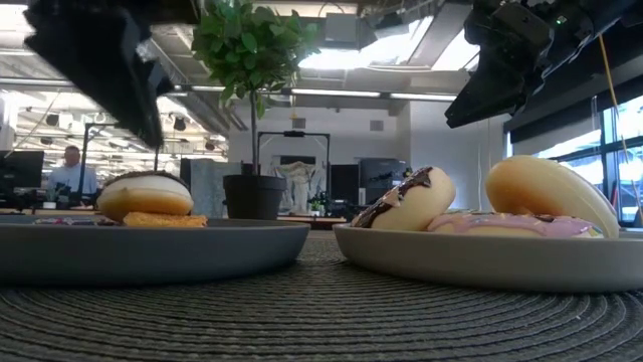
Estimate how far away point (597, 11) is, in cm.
31.8
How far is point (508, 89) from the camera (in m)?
0.328
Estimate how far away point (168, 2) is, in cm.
24.6
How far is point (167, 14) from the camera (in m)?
0.258
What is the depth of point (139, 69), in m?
0.253
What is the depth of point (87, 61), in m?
0.209
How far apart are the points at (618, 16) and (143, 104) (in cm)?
43.9
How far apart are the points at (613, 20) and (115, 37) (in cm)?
44.2
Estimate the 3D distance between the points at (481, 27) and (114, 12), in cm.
35.9
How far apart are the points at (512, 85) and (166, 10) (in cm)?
32.1
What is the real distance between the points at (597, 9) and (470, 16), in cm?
11.3
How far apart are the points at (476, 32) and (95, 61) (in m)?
0.384
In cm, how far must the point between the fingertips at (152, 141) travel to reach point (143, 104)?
2.7
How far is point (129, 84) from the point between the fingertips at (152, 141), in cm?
3.9
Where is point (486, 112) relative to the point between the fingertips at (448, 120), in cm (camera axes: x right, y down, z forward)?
4.5, -1.0, 0.1
